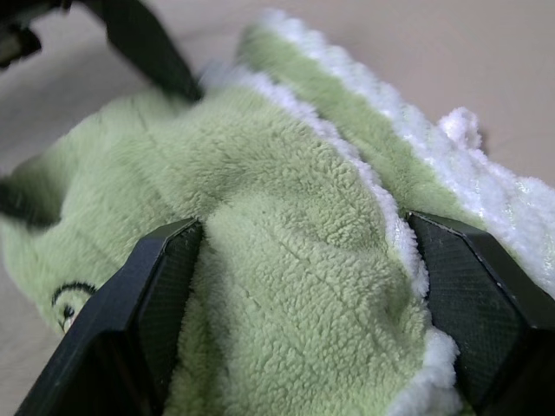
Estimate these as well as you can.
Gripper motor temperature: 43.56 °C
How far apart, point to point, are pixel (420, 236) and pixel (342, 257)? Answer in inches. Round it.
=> 1
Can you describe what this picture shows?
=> A gripper with dark jaws is positioned around a soft, light green fabric item with fluffy white trim and an embroidered eye, lying on a plain pale surface.
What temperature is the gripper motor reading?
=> The gripper motor temperature reads 43.56 °C.
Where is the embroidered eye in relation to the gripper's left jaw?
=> The embroidered eye is on the fabric just to the left of the gripper's left jaw.
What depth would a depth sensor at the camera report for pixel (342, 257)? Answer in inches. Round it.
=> 3
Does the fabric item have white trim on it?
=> Yes, it does.
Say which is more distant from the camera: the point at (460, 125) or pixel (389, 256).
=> point at (460, 125)
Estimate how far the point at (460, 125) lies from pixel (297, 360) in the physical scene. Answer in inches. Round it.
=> 4
